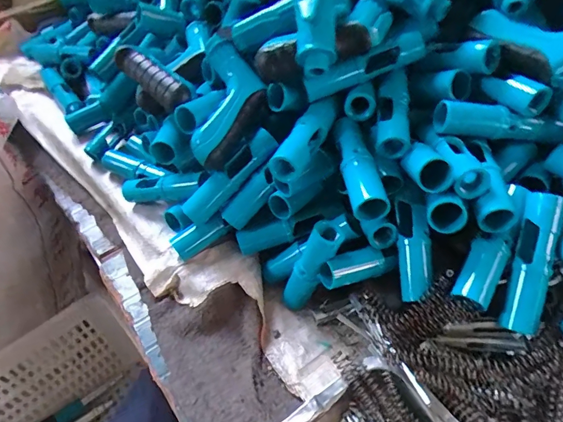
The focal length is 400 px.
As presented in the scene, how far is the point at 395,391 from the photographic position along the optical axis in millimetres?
355

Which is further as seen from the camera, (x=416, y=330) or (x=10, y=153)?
(x=10, y=153)

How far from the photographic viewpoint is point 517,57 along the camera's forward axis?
37.5cm

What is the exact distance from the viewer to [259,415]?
374mm

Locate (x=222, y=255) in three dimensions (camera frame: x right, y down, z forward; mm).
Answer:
(-67, 51, 456)

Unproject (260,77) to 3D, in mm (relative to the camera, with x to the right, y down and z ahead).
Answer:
(-21, -135, 411)

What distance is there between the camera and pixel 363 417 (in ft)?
1.172

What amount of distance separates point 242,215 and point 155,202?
0.134 meters

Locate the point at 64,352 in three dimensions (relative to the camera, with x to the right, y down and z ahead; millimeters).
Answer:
(-437, 286, 803)

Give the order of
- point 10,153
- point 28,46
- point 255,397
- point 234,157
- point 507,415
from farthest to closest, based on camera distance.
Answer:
point 28,46, point 10,153, point 234,157, point 255,397, point 507,415

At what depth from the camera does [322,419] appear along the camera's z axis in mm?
356

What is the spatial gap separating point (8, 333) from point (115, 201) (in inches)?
24.34

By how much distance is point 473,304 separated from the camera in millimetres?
344

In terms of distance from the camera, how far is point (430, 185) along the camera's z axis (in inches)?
13.19

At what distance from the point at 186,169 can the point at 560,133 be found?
386mm

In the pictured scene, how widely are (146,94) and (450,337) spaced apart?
42.0 centimetres

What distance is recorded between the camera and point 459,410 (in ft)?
1.099

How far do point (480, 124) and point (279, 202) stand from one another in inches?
8.08

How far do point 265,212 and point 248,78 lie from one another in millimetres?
139

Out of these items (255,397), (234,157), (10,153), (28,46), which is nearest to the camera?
(255,397)

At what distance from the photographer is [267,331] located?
422mm

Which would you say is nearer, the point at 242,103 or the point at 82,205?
the point at 242,103
